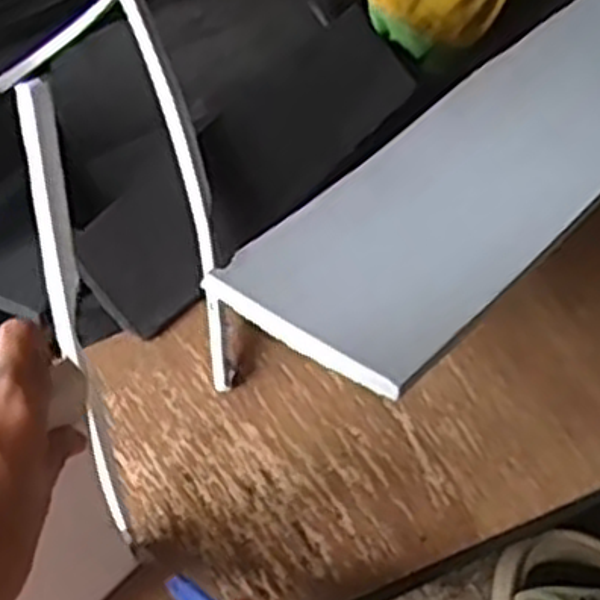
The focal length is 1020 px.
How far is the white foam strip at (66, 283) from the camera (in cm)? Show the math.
Opposite edges: (33, 77), (120, 533)
Actual size ≈ 26.2 cm
Size in the image = sqrt((120 - 33)^2 + (533 - 77)^2) = 464 px
Depth = focal length * actual size / size in the image = 1020 * 26.2 / 464 = 57.6 cm
